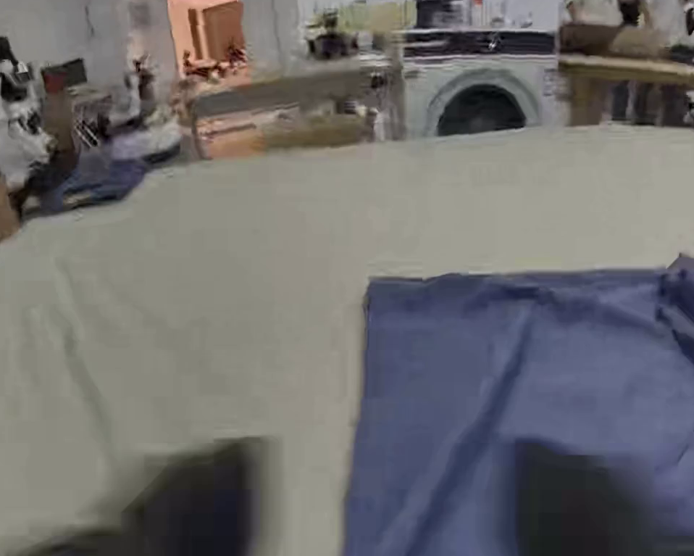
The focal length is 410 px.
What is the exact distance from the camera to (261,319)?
45.2cm

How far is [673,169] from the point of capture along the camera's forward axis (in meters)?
0.704

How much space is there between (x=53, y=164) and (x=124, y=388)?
11.350 ft

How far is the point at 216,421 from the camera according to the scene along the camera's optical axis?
0.336 m

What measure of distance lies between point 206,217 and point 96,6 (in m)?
5.926

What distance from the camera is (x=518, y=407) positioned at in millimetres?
306

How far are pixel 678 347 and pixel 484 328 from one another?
0.206 m

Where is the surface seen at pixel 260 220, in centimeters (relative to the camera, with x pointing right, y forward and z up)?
(-14.6, 68.1, 9.5)

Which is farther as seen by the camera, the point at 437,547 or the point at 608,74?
the point at 608,74

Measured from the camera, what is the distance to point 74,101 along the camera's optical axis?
3.683 metres

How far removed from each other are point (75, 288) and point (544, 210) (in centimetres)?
74.2

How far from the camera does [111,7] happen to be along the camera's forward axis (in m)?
4.238

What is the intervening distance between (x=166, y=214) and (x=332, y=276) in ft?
1.429

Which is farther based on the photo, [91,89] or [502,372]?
[91,89]

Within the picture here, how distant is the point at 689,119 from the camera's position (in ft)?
6.065

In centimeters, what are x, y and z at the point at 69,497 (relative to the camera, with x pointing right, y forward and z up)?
(-23.7, 26.8, -18.6)

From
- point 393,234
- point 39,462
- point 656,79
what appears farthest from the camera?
point 656,79

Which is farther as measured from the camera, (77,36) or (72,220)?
(77,36)

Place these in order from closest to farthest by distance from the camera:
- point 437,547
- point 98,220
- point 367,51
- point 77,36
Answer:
1. point 437,547
2. point 98,220
3. point 367,51
4. point 77,36

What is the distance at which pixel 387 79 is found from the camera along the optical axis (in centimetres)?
141.6

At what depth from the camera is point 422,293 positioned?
0.434 meters

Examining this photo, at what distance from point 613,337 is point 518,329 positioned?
10.1 centimetres

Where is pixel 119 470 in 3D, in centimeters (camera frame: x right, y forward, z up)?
(-19.4, 29.4, -16.4)
